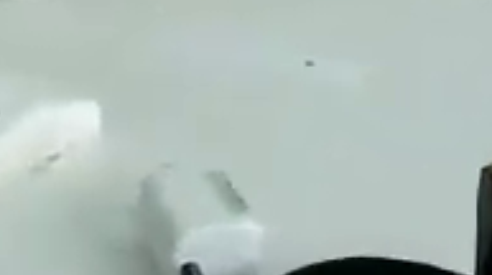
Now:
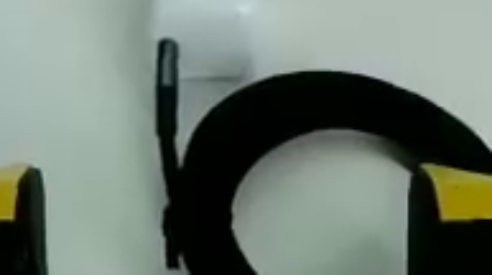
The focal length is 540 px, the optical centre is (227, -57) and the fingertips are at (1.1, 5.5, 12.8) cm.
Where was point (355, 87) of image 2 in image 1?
[368, 266]
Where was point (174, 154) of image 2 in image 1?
out of view
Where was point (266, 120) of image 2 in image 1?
out of view
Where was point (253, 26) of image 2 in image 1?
[259, 242]
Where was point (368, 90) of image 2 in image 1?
[379, 266]
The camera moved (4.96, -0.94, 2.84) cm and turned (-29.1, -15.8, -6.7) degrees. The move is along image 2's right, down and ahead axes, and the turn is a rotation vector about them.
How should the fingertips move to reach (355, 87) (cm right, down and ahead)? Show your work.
Same point in image 1: (368, 266)
Lens distortion: large, but it mostly cancels out here
Corrected for the turn = (368, 266) rotated by (29.1, 15.8, 6.7) degrees = (485, -5)
Parallax in x = 485 - 355 = 130 px
Pixels from centre = 485 - 227 = 258 px
Depth = (focal length * move right - pixels from centre * move ahead) / parallax = (540 * 4.96 - 258 * 2.84) / 130 = (2678.4 - 732.72) / 130 = 1945.68 / 130 = 15.0 cm
Right of the camera: about 3.7 cm
Down from the camera: about 4.2 cm
Offset = (right, down, depth) - fingertips = (3.7, 4.2, 15.0) - (1.1, 5.5, 12.8) = (2.6, -1.3, 2.2) cm
Between the fingers? no
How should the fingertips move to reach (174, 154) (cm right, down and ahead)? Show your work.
Same point in image 1: out of view, so can't triangulate
Estimated depth: about 13.6 cm
Right of the camera: about -1.4 cm
Down from the camera: about 5.6 cm
Offset = (right, down, depth) - fingertips = (-1.4, 5.6, 13.6) - (1.1, 5.5, 12.8) = (-2.5, 0.1, 0.8) cm
Between the fingers? maybe
